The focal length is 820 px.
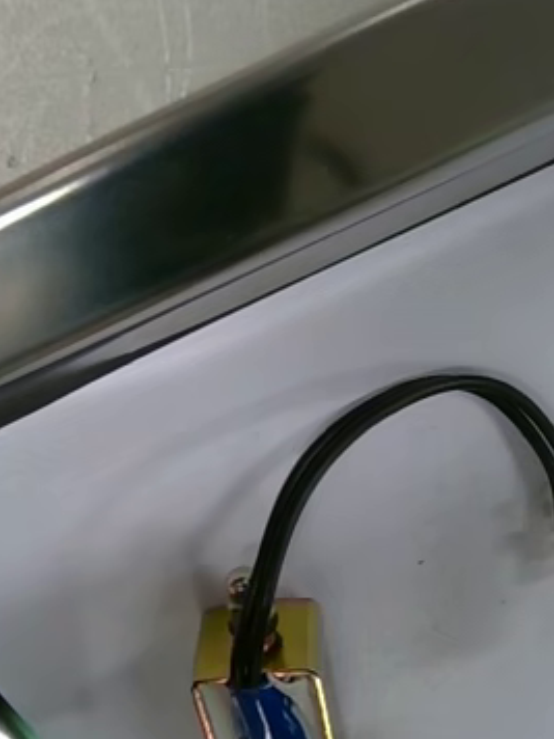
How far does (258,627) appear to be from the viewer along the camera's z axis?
9.4cm

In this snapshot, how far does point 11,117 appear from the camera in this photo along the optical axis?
0.086 metres

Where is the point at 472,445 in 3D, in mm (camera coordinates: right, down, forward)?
(25, 10, 103)

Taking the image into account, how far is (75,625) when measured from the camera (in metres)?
0.103

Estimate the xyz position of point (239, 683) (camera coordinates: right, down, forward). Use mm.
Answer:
(-4, 37, 93)

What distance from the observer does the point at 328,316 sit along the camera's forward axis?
94 mm

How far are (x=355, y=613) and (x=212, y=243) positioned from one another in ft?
0.211

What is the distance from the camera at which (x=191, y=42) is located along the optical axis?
0.282 ft

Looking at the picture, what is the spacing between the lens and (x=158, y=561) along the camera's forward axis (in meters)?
0.102

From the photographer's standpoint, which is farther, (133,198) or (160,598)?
(160,598)

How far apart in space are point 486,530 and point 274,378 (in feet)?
0.119

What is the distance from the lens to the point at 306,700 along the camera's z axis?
0.094 meters

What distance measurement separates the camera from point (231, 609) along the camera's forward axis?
10.4cm

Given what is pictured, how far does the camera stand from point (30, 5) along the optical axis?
0.272 feet

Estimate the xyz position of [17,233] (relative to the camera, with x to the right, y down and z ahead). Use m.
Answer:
(-0.019, -0.010, 0.061)

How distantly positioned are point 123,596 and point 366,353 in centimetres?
4.4

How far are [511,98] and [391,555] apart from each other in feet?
0.207

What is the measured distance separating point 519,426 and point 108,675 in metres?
0.063

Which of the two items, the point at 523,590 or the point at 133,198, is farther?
the point at 523,590
